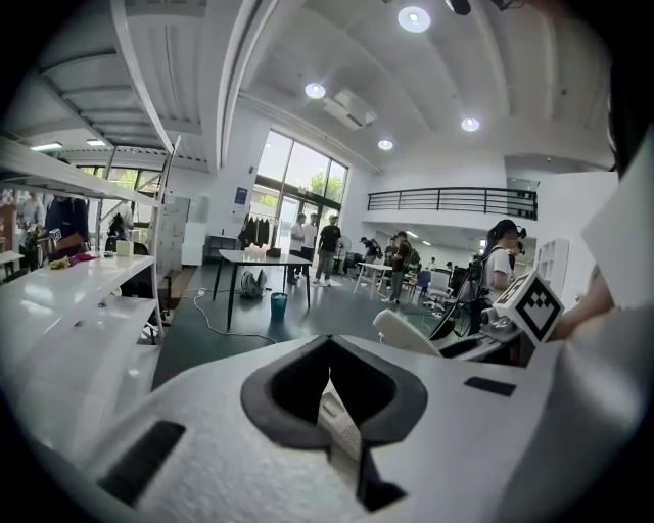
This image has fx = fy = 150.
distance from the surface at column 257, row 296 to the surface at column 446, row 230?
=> 573 cm
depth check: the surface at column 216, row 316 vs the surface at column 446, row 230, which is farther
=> The surface at column 446, row 230
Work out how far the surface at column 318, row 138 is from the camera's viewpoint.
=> 457 cm
